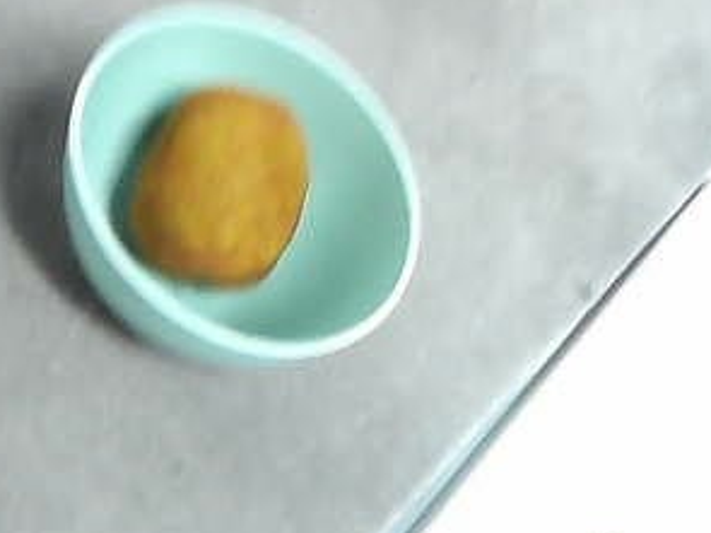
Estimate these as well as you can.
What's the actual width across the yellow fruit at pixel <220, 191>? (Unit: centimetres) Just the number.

5.5

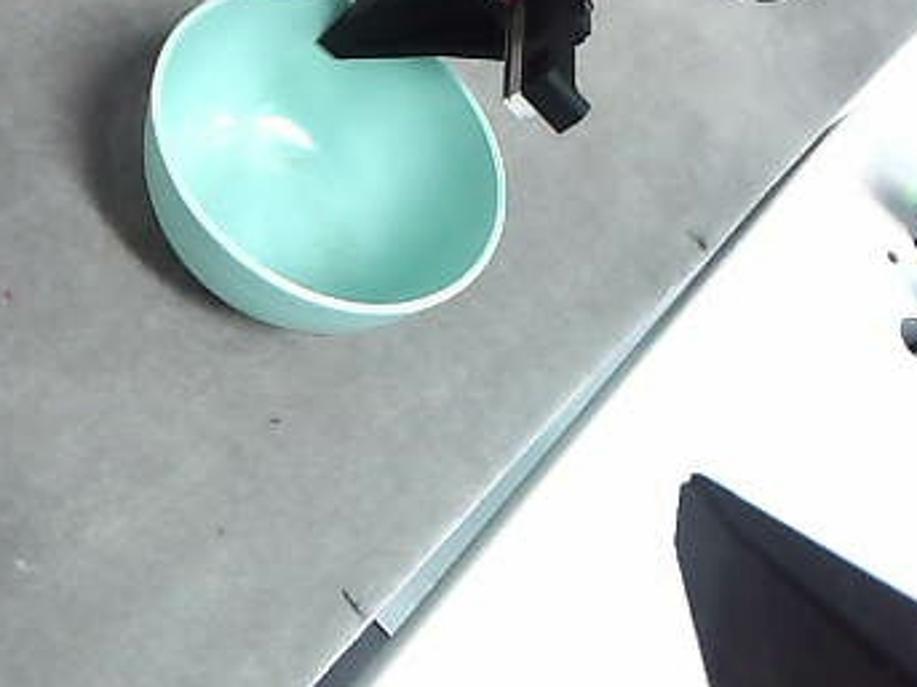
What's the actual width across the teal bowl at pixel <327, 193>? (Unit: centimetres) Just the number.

11.7

